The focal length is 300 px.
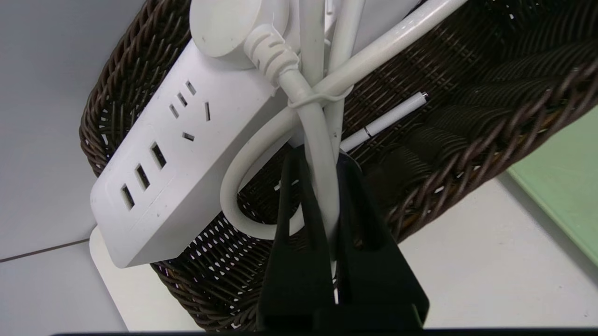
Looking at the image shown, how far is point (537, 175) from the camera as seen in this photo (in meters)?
0.197

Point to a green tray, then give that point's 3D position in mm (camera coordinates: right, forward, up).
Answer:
(561, 187), at (169, 192, -11)

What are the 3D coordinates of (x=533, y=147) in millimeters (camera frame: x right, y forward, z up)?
(94, 119, 9)

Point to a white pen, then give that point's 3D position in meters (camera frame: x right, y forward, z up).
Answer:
[387, 120], at (0.064, 0.216, 0.036)

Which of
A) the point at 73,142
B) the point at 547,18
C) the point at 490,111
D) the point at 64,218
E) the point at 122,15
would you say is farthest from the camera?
the point at 64,218

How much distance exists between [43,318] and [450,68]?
458 mm

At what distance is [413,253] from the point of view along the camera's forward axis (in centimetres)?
23.2

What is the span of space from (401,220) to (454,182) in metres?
0.028

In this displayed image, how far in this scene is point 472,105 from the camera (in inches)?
6.44

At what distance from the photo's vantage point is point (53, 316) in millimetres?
326

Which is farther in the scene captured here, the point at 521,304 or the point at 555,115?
the point at 521,304

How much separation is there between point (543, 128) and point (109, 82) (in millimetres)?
249

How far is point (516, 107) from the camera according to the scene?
0.124m

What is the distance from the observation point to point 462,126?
14.9 centimetres

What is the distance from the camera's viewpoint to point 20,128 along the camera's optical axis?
23.1 cm

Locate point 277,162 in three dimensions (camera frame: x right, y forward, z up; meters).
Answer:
(-0.019, 0.263, 0.006)

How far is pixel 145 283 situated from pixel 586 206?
415 millimetres

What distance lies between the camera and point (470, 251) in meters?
0.216

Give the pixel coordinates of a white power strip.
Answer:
(159, 177)

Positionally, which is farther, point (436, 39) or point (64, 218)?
point (64, 218)
